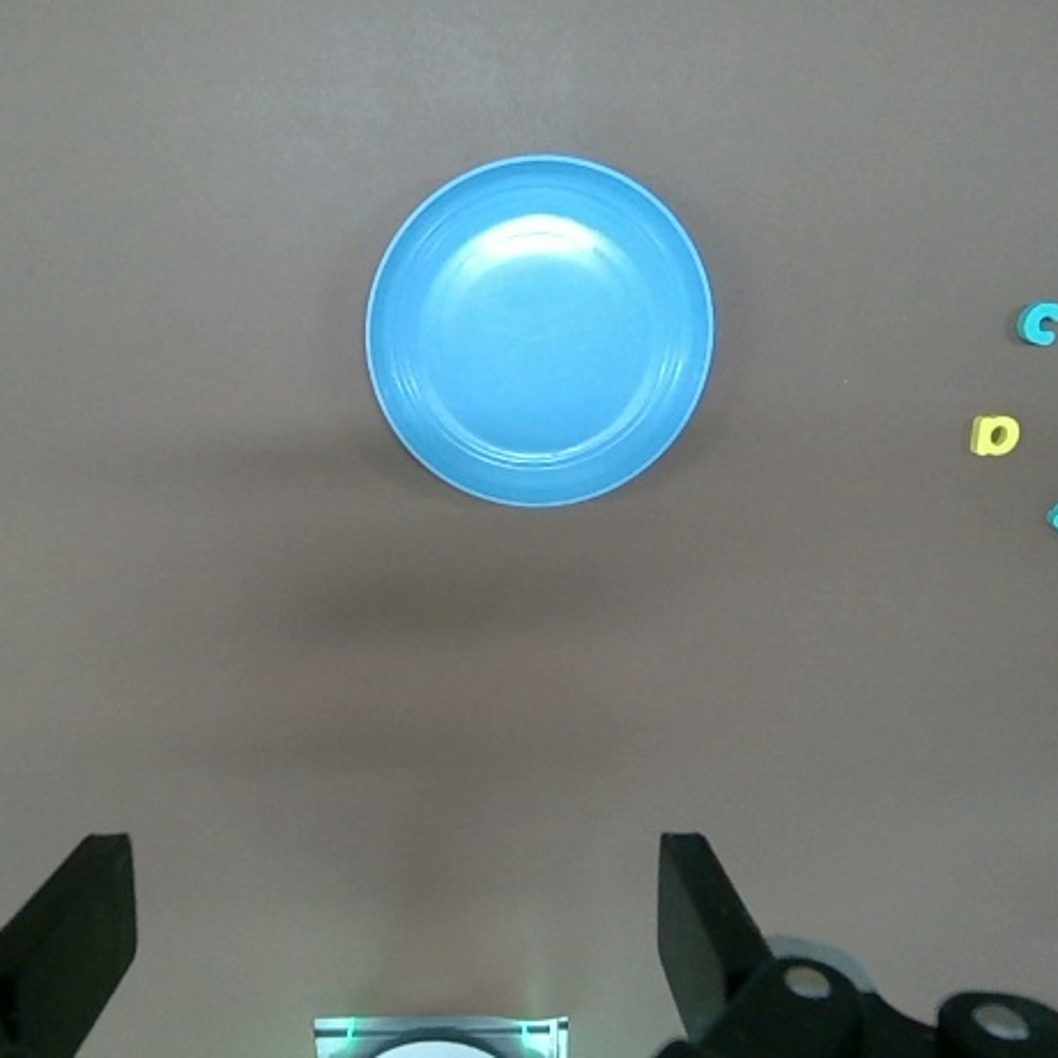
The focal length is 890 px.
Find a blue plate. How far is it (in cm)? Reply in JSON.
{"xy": [537, 309], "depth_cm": 51.9}
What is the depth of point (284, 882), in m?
0.635
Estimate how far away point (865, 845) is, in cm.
62.9
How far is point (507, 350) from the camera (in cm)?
52.6
